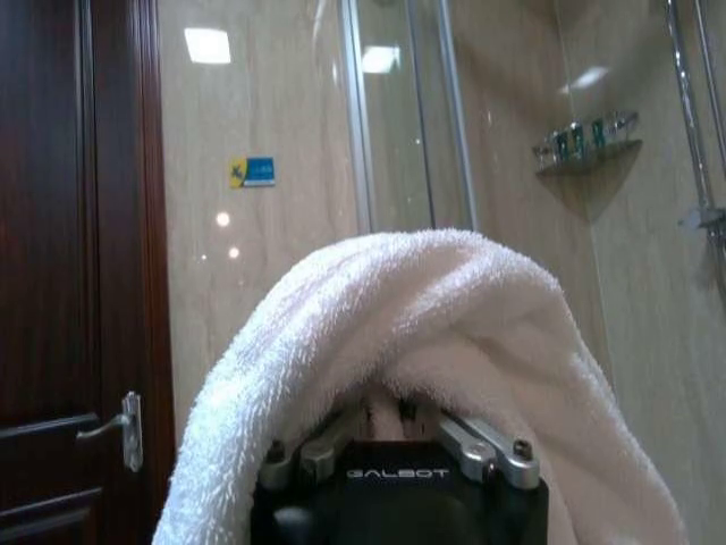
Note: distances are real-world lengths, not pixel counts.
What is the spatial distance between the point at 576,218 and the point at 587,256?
102 millimetres

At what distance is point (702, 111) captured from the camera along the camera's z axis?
3.101ft

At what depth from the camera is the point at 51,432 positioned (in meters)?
0.878

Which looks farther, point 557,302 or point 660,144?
point 660,144

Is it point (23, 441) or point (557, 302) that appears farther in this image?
point (23, 441)

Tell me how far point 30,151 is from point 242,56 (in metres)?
0.563

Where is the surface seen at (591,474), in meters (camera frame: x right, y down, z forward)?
(0.093, 0.060, 0.151)

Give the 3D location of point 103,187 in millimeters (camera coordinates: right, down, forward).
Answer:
(-688, -180, 978)

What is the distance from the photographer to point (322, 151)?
1.055 metres

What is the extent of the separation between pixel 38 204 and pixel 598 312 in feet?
5.417

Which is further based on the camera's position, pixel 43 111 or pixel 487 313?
pixel 43 111

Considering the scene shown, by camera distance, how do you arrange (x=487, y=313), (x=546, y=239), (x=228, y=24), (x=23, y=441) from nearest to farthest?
(x=487, y=313), (x=23, y=441), (x=228, y=24), (x=546, y=239)

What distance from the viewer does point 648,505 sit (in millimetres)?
148

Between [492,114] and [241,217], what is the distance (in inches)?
33.68

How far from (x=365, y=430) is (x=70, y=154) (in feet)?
3.800

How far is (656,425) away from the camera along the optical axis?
1.080 m

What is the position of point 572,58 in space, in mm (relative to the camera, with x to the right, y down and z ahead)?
(751, -595, 1326)

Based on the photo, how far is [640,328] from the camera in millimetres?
1122

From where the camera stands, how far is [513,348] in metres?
0.156

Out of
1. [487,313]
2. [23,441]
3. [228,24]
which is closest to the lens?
[487,313]

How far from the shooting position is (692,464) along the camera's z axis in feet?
3.268

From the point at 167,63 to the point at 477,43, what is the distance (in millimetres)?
966

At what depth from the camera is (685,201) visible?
1.004 meters
